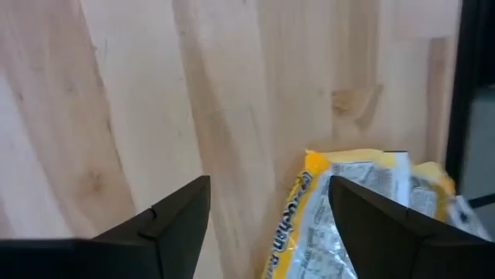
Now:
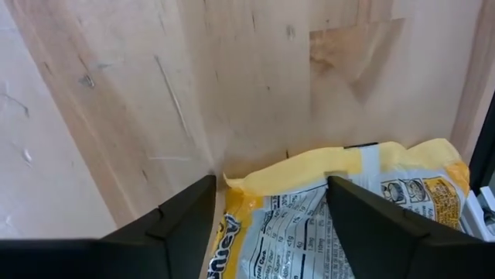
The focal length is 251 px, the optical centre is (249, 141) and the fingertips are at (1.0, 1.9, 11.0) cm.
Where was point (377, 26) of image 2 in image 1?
[369, 89]
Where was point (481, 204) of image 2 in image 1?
[458, 209]
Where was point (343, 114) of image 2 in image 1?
[353, 140]
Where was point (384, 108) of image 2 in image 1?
[379, 136]
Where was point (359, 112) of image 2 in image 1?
[363, 139]
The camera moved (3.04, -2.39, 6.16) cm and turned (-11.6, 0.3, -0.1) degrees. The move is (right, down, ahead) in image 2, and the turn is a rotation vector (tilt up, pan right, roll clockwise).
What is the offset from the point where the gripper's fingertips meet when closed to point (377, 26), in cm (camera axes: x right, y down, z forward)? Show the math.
Same point in image 1: (369, 89)
Lens distortion: small
With the camera's turn undone = (369, 89) rotated by (11.6, -0.3, 0.1) degrees = (375, 33)
Shift in y = 33 - 26 = 7 px, too small to triangulate
Depth ≈ 9.4 cm
Right of the camera = (x - centre x) × depth / focal length = (377 - 249) × 9.4 / 251 = 4.8 cm
Down from the camera = (y - centre y) × depth / focal length = (26 - 141) × 9.4 / 251 = -4.3 cm
From the fingertips = (right, down, depth) - fingertips = (4.8, -4.3, 9.4) - (1.0, 1.9, 11.0) = (3.8, -6.2, -1.6) cm
Would closing now pinch that exact spot? no
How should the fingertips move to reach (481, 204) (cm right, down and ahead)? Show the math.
Same point in image 1: (458, 209)
Lens distortion: small
With the camera's turn undone = (458, 209) rotated by (11.6, -0.3, 0.1) degrees = (449, 157)
Shift in y = 157 - 204 = -47 px
Pixels from centre = 157 - 141 = 16 px
Depth = (focal length × move down - pixels from centre × move ahead) / shift = (251 × (-2.39) - 16 × 6.16) / (-47) = (-599.89 - 98.56) / (-47) = -698.45 / (-47) = 14.9 cm
Right of the camera = (x - centre x) × depth / focal length = (481 - 249) × 14.9 / 251 = 13.8 cm
Down from the camera = (y - centre y) × depth / focal length = (204 - 141) × 14.9 / 251 = 3.7 cm
From the fingertips = (right, down, depth) - fingertips = (13.8, 3.7, 14.9) - (1.0, 1.9, 11.0) = (12.8, 1.8, 3.9) cm
Would closing now pinch that exact spot? no
